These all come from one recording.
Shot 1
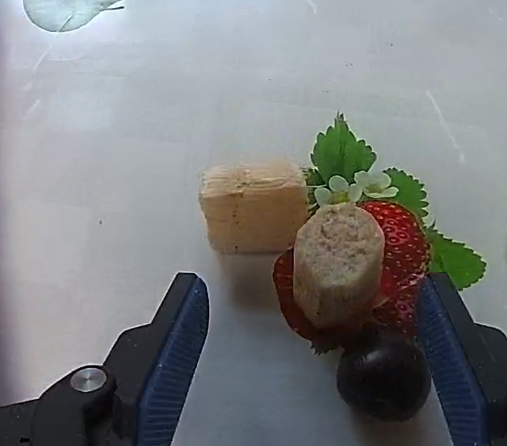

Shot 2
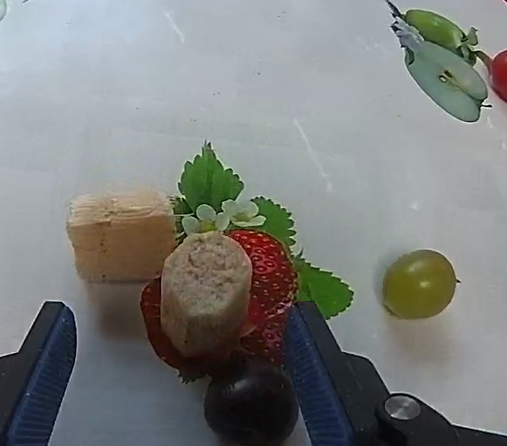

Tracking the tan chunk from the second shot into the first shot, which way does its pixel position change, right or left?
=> right
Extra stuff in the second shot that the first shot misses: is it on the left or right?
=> right
